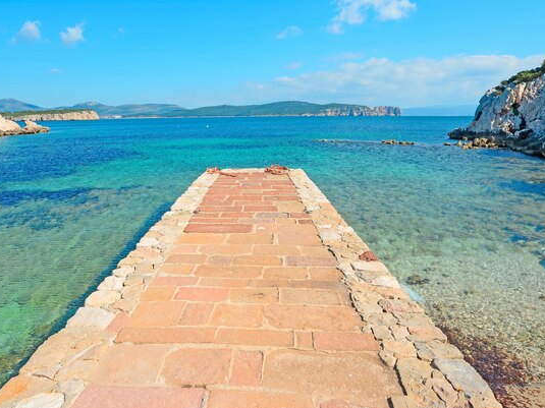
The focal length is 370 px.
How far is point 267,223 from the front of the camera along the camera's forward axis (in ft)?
23.0

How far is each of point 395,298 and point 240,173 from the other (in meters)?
9.61

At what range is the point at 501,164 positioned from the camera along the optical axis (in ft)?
71.9

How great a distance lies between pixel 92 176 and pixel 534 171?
2190 centimetres

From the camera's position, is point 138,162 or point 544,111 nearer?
point 138,162

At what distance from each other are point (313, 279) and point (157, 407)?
256 cm

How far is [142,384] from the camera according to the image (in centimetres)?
288

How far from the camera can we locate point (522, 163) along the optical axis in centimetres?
2219

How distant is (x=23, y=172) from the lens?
1936cm

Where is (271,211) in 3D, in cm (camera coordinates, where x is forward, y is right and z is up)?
(791, -3, -15)

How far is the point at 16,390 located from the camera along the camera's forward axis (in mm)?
2777

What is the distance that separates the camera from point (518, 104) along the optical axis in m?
36.6

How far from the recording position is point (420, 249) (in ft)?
26.4

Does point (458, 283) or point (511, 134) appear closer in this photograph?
point (458, 283)

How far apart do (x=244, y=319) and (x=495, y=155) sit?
28163 mm

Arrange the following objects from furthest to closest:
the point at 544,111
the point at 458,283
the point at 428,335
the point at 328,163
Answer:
the point at 544,111 → the point at 328,163 → the point at 458,283 → the point at 428,335

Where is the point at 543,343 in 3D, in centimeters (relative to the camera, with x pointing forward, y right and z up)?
(477, 336, -173)

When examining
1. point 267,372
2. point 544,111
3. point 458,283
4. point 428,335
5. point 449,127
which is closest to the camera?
point 267,372

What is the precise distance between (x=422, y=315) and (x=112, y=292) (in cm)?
351

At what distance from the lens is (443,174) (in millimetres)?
18690

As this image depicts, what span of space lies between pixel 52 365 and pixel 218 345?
141 centimetres

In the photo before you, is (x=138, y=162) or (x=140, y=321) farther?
(x=138, y=162)

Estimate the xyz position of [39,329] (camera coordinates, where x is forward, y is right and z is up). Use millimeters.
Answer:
(4877, -3154, -1694)
